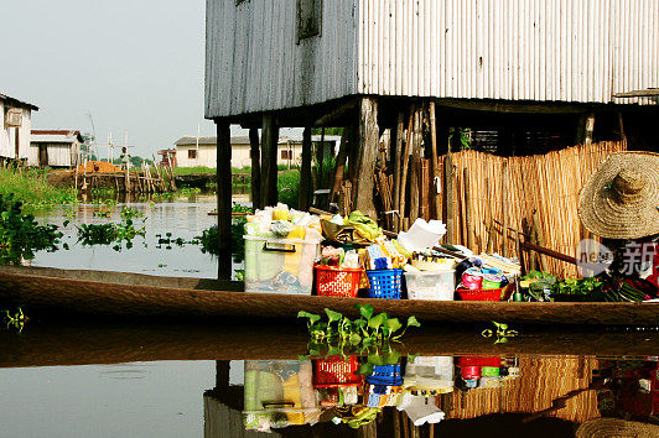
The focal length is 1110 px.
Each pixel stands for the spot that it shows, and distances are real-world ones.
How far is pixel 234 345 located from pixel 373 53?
4.07m

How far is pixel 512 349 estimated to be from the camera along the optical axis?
9.58 metres

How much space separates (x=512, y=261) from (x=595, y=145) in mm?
2635

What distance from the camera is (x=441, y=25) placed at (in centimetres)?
1253

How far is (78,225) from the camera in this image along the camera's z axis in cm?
2798

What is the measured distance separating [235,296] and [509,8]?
5.14 meters

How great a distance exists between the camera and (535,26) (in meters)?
13.0

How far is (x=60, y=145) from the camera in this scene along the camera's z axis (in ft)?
218

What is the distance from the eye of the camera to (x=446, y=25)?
1256 centimetres

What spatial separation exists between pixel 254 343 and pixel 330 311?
749 mm

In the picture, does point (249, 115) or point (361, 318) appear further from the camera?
point (249, 115)

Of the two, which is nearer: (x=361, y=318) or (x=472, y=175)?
(x=361, y=318)

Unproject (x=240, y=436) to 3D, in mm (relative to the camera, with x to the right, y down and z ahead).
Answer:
(-503, 1234, 6287)

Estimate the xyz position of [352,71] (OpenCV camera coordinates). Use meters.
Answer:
(0.25, -1.63, 12.33)

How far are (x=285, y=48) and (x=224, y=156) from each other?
16.9 feet

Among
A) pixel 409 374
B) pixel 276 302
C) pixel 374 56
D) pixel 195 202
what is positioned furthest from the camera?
pixel 195 202

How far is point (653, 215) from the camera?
33.9ft

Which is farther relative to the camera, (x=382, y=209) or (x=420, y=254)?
(x=382, y=209)

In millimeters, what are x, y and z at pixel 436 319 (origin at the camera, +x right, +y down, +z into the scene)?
(984, 927, 10172)

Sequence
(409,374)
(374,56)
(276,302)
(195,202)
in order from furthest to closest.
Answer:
(195,202) > (374,56) > (276,302) > (409,374)

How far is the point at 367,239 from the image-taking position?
35.5 feet

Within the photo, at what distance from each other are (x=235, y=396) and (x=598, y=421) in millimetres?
2401

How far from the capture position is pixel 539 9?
13.0 meters
